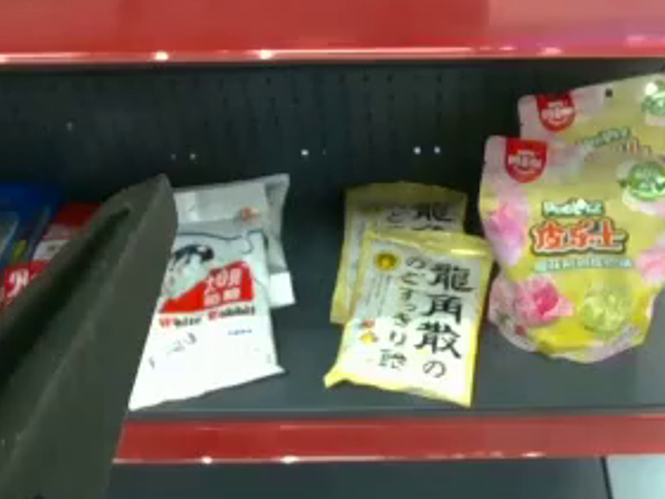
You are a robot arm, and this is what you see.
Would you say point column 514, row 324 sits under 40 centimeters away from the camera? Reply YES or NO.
NO
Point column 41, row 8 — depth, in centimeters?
Around 39.5 centimeters
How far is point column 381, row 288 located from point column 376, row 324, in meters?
Around 0.041 meters
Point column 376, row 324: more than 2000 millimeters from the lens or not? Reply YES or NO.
NO
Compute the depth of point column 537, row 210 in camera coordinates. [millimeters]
Around 636 millimeters
